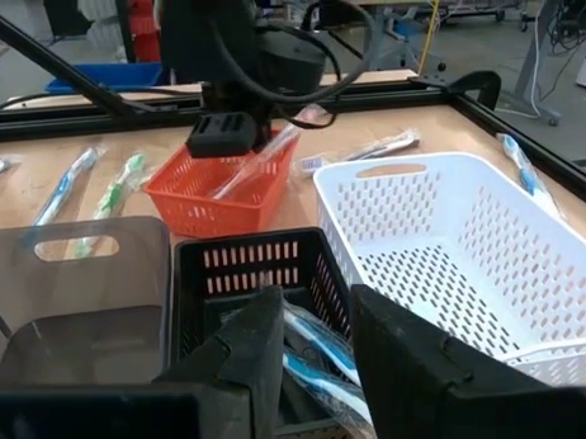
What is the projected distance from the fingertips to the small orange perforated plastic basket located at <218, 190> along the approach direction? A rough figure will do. 11in.
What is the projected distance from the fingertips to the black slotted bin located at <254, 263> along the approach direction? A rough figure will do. 8in.
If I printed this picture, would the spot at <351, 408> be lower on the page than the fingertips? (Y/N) Y.
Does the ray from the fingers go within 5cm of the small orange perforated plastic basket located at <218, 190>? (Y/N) N.
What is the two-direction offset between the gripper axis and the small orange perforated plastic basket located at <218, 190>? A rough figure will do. Left 3in, then down 2in.
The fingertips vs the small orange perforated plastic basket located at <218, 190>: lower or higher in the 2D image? Lower.
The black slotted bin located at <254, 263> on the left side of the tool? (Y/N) Y.
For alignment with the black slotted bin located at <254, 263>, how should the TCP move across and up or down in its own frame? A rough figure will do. Left 1in, then down 3in.
